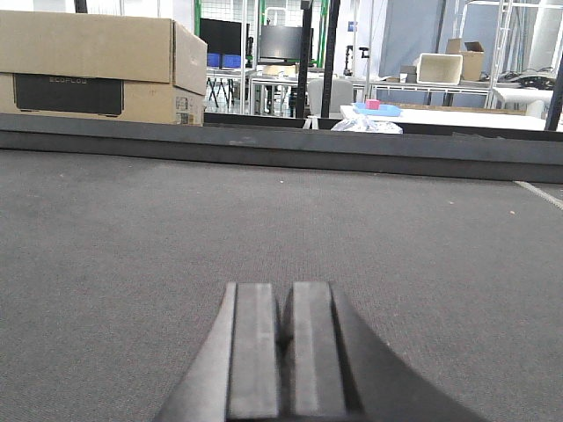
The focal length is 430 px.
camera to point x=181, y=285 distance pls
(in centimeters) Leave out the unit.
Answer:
45.2
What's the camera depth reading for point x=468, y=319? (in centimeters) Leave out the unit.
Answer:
41.5
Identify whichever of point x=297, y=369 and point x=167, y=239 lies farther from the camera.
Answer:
point x=167, y=239
